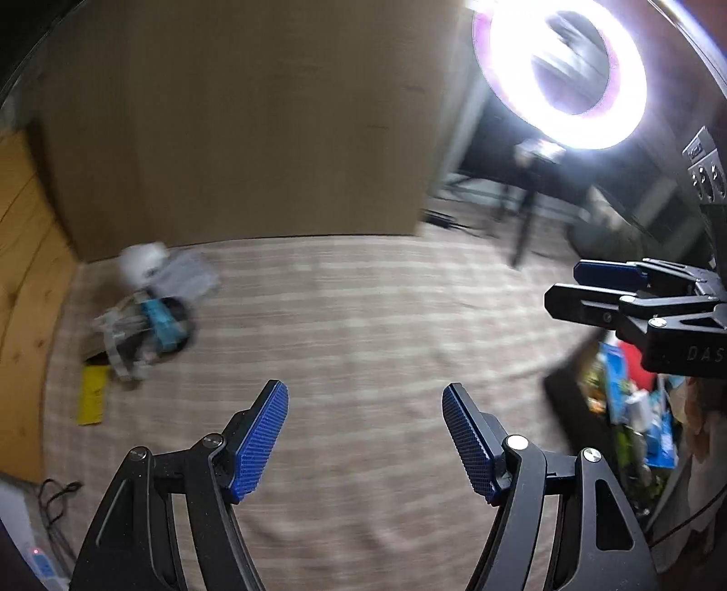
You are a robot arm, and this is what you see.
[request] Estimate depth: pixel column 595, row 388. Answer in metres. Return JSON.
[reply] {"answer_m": 0.296}
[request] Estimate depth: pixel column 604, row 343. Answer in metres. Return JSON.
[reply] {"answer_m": 0.310}
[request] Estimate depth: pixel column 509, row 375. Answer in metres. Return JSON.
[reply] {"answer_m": 0.333}
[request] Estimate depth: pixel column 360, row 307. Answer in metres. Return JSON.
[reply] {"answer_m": 0.357}
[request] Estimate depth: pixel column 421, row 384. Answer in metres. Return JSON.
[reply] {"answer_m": 0.314}
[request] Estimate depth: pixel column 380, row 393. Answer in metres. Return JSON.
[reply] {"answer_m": 0.303}
